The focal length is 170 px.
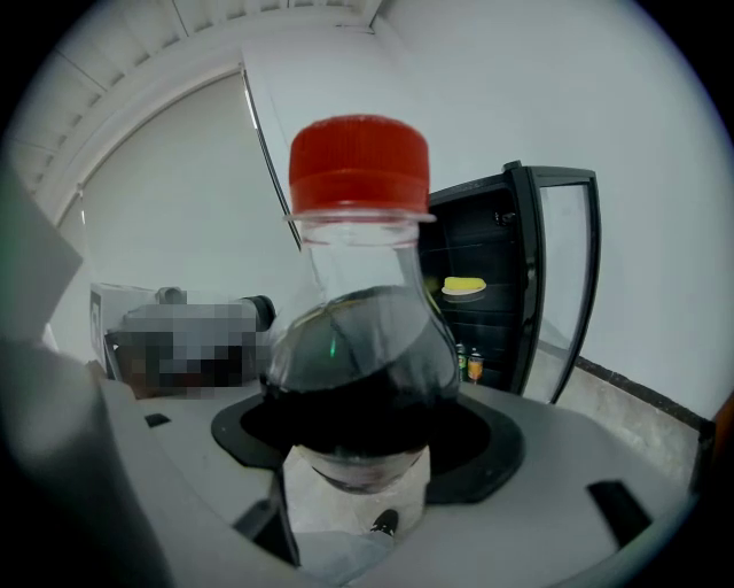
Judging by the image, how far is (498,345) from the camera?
730mm

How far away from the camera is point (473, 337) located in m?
0.816

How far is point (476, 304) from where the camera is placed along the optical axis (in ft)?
2.210

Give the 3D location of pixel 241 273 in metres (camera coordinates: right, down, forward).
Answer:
(-0.776, -0.114, 0.926)

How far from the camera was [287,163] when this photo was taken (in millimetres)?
703

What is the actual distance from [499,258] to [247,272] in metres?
1.319

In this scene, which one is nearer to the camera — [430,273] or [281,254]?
[430,273]

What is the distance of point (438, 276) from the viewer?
702 millimetres

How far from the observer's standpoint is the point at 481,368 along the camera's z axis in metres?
0.672

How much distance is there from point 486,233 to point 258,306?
0.781 meters

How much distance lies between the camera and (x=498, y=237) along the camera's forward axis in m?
0.570

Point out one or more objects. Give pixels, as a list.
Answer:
- drink (358, 369)

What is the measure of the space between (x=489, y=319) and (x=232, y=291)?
4.692ft

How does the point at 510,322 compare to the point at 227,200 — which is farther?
the point at 227,200

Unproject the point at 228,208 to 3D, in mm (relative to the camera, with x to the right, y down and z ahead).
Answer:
(-828, -501, 811)

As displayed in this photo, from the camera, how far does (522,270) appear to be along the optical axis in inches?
13.29

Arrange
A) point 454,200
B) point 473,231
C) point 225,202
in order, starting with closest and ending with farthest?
point 454,200
point 473,231
point 225,202

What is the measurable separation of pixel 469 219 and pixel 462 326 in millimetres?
529
